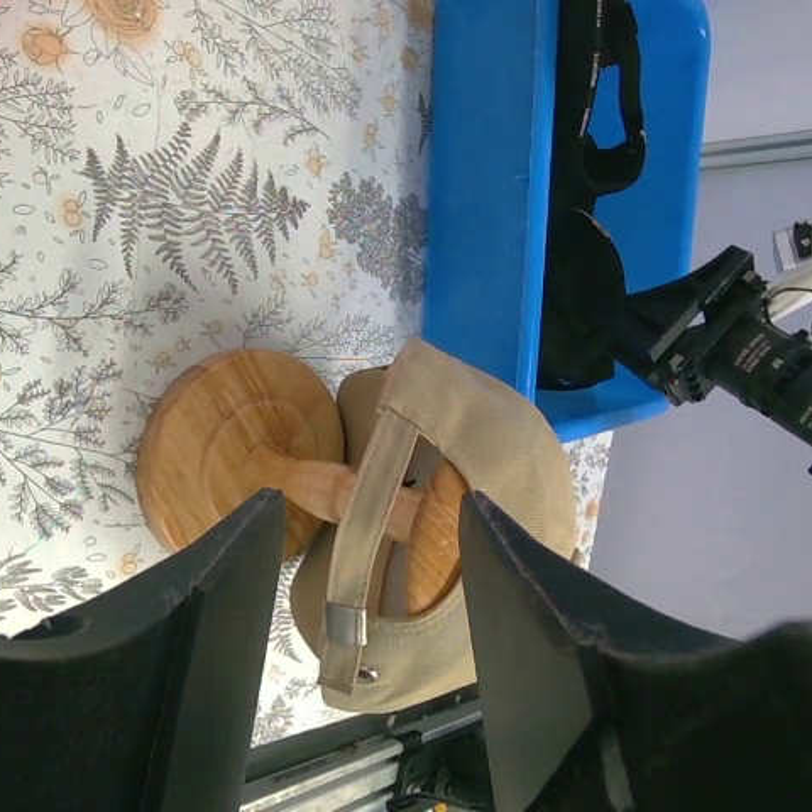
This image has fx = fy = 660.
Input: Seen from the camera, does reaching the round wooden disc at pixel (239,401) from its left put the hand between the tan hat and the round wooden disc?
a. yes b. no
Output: b.
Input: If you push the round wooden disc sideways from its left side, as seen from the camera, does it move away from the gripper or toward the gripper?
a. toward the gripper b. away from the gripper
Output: a.
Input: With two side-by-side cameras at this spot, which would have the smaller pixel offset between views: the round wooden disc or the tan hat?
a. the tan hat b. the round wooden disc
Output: b.
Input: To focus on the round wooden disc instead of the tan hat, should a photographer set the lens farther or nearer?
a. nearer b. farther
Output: b.
